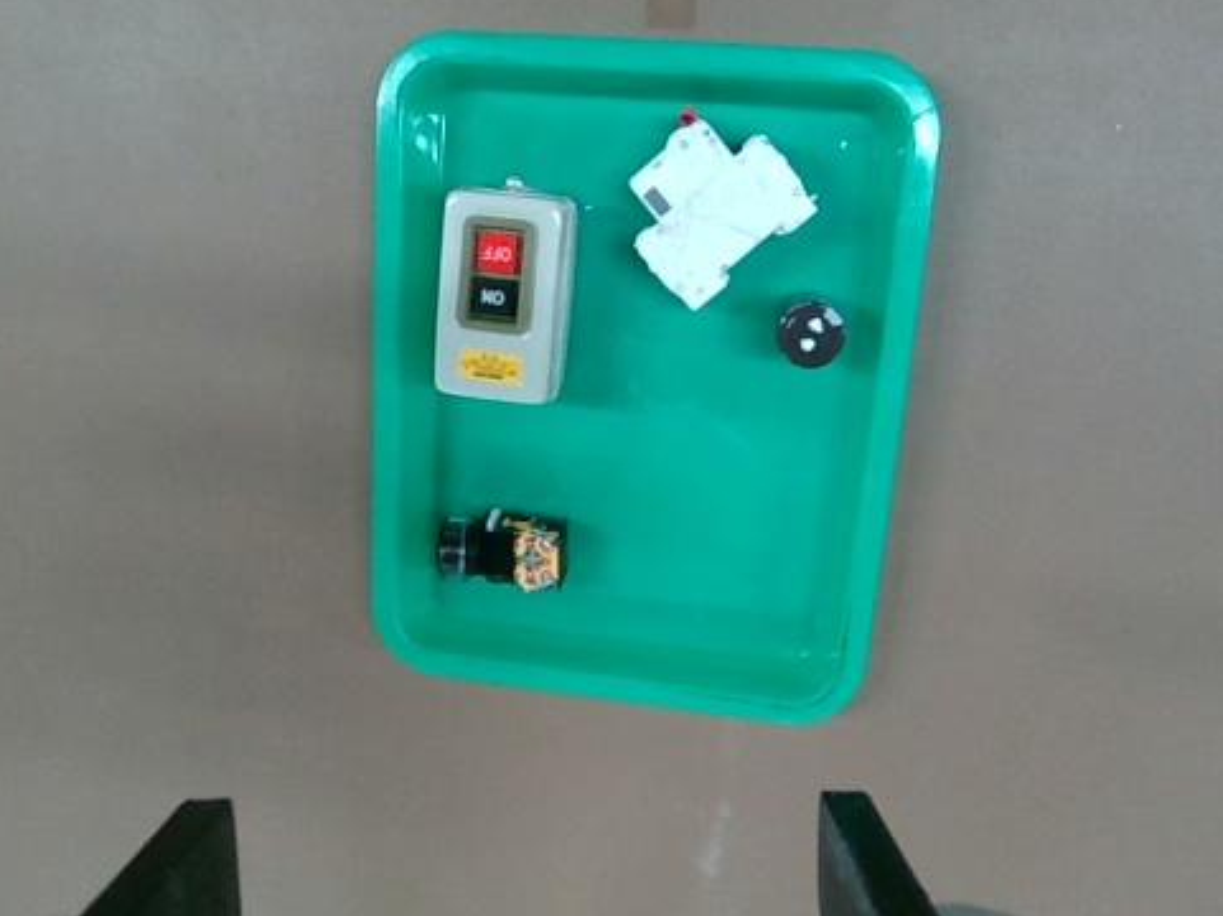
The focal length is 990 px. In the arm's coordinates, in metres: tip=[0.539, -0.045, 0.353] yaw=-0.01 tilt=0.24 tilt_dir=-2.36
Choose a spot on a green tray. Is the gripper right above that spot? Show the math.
Green tray: at (720, 474)
Going straight down, the gripper lands at: (694, 384)
Error right in the picture: about 0.014 m
Error up in the picture: about -0.049 m
Picture right, in the arm's axes = (cos(yaw), sin(yaw)) = (cos(-0.01), sin(-0.01)) = (1.000, -0.010)
Picture up, in the arm's axes = (-sin(yaw), cos(yaw)) = (0.010, 1.000)
Move = error right * picture right + error up * picture up = 0.014 * (1.000, -0.010) + (-0.049) * (0.010, 1.000) = (0.014, -0.049) m
New position = tip + move = (0.539, -0.045) + (0.014, -0.049) = (0.553, -0.094) m
Distance to move = sqrt(0.014^2 + (-0.049)^2) = 0.051 m
Lined up (within 0.02 m)? 0.051 >= 0.02, so no
